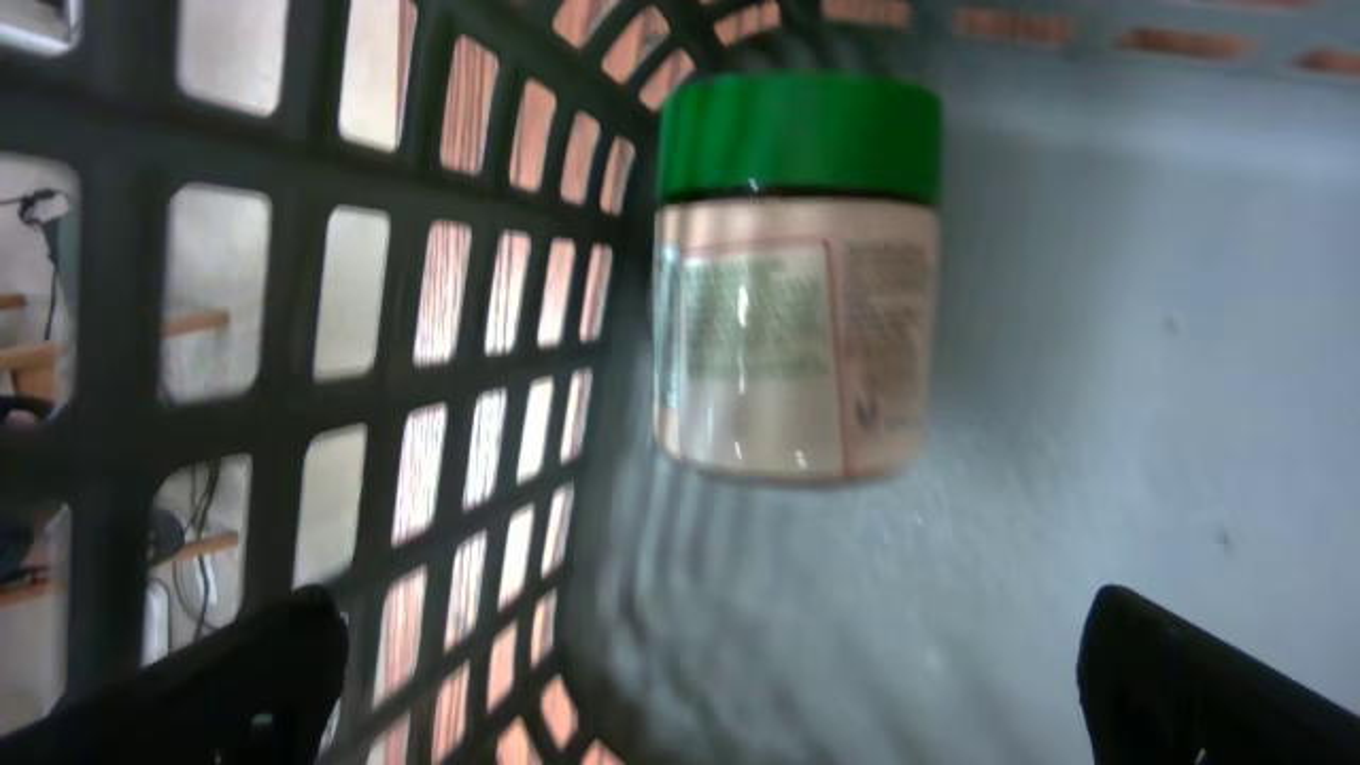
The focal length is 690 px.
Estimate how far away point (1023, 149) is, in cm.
18.7
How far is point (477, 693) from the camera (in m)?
0.187
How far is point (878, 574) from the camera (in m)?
0.215
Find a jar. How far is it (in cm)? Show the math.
Location: (800, 151)
Opposite edges: (791, 479), (799, 73)
Size in the image = sqrt((799 - 791)^2 + (479 - 73)^2) = 406 px
Physical size: about 8.3 cm
Distance from the camera = focal length * physical size / size in the image = 690 * 8.3 / 406 = 14.1 cm
